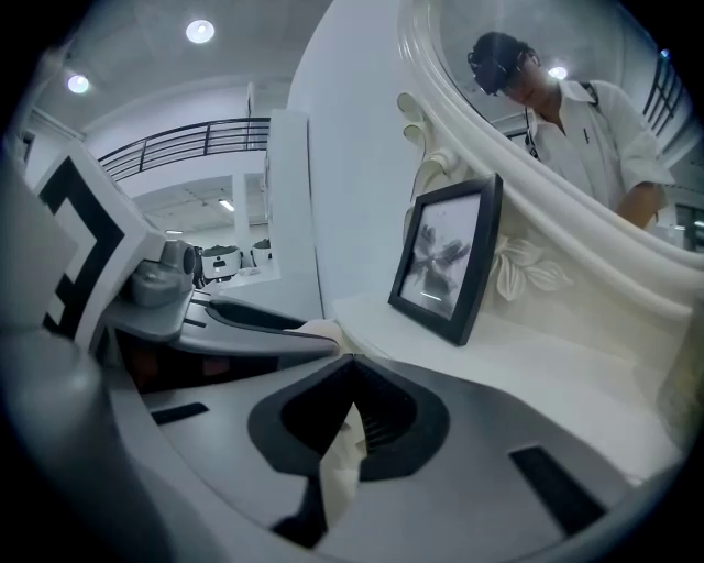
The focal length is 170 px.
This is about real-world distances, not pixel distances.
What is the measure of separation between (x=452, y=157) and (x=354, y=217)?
1.279 feet

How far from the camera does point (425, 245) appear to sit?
188mm

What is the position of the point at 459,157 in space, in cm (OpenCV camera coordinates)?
(11.9, -13.6, 14.9)

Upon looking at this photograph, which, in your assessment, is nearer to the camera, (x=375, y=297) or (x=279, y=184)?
(x=375, y=297)

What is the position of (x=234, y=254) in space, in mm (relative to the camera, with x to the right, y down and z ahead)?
(-1701, -303, 2027)

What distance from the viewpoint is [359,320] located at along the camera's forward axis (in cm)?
19.5

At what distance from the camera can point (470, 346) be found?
0.397 ft

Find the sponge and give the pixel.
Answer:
[317,327]

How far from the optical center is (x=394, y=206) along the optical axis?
0.34m

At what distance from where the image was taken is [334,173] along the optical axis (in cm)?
61.8

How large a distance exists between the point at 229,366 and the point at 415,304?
17.4 centimetres

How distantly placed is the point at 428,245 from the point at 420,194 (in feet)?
0.31

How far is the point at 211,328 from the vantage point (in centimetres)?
6.3

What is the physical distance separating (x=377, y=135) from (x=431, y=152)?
0.789ft

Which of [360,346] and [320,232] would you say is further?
[320,232]

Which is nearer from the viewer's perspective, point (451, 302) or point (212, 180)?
point (451, 302)

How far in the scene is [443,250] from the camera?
160mm

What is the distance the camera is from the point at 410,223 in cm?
21.5
